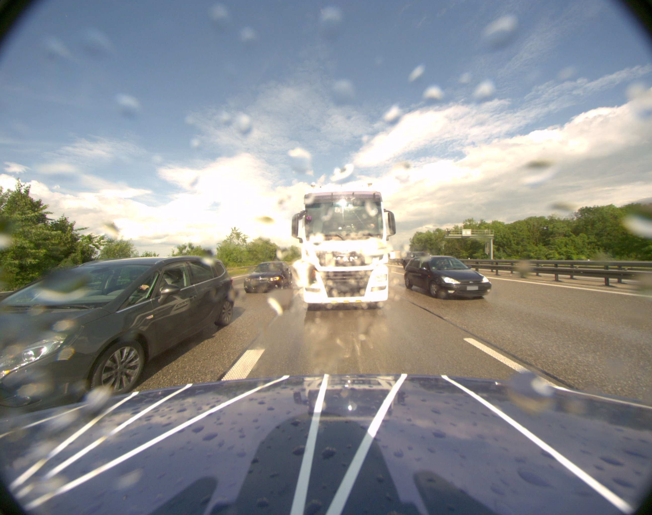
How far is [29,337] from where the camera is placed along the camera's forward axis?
90.5 inches

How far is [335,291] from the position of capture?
6.38 metres

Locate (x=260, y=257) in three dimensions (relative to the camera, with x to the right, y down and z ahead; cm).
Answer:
(-1425, -44, 4877)

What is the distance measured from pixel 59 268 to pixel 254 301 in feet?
35.0

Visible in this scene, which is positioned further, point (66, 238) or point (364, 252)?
point (66, 238)

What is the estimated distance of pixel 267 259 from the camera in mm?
56731

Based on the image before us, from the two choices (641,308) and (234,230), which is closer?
(641,308)

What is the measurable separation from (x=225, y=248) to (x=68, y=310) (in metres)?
36.1

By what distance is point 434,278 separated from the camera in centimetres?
804

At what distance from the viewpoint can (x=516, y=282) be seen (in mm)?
12064

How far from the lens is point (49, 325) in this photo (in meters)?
2.48

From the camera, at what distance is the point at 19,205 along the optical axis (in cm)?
1313

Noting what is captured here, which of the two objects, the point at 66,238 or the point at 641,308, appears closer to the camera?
the point at 641,308

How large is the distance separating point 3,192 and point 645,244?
208ft

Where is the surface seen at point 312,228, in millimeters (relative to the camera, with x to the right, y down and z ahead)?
(-472, -1031, 7461)

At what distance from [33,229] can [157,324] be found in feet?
53.4

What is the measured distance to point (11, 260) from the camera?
10575 millimetres

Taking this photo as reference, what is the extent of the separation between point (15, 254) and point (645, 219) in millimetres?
59297

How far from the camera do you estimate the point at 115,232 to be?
17103 millimetres

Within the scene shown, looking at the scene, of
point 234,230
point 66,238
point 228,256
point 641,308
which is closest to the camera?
point 641,308

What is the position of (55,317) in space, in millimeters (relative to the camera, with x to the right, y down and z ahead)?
(-3245, 686, 2736)

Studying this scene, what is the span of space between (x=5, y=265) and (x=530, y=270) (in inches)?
989

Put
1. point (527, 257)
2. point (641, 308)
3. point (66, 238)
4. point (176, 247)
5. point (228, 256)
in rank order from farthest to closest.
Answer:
1. point (527, 257)
2. point (228, 256)
3. point (176, 247)
4. point (66, 238)
5. point (641, 308)
